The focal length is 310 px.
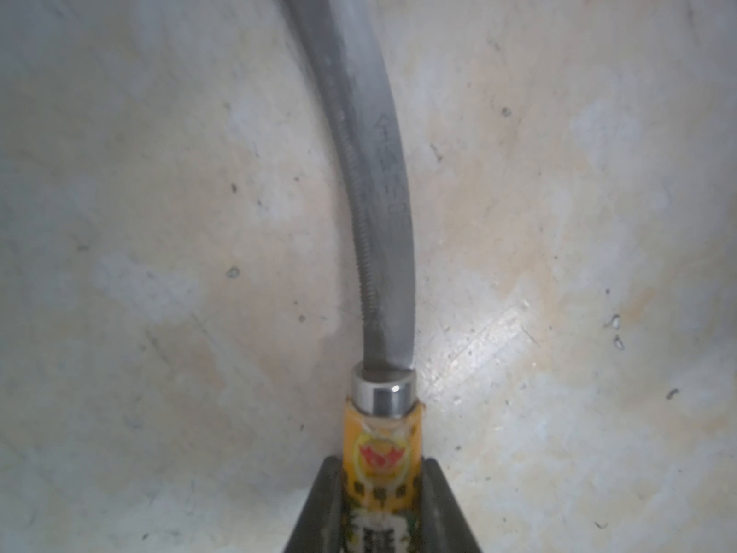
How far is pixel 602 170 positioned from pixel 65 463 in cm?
16.2

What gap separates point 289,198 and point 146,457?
7.6 cm

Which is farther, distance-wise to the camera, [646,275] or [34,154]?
[646,275]

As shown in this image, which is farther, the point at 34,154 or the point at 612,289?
the point at 612,289

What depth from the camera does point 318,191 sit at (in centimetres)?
7.8

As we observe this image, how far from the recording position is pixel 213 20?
0.227ft

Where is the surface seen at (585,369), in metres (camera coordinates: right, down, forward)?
(0.069, 0.028, 0.096)

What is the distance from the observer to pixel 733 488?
113mm

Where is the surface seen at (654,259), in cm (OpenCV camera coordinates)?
(8.6, -0.5, 9.2)

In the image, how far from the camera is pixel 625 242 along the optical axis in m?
0.090

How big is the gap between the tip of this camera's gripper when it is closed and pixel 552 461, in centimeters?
6.2

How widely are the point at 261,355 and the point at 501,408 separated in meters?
0.074

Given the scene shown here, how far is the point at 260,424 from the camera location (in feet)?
0.281

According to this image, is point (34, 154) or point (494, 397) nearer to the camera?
point (34, 154)

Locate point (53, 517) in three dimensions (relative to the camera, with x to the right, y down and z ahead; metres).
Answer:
(-0.085, 0.061, 0.081)

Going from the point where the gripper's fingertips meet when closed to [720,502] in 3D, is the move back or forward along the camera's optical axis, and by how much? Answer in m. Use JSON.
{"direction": "forward", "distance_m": 0.021}

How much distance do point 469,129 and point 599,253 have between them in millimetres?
52

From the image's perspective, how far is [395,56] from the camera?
7.5 cm

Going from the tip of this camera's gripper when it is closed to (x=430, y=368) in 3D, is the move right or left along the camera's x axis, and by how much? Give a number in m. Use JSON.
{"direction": "right", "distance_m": 0.017}

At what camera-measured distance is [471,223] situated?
84 millimetres

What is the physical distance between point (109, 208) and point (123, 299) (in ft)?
0.066

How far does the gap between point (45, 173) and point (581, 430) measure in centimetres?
16.1

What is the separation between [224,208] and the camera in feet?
0.248

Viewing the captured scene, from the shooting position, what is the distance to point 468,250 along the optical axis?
85 millimetres

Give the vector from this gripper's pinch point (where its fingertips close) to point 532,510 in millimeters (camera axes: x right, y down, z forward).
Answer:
(56, 21, 10)
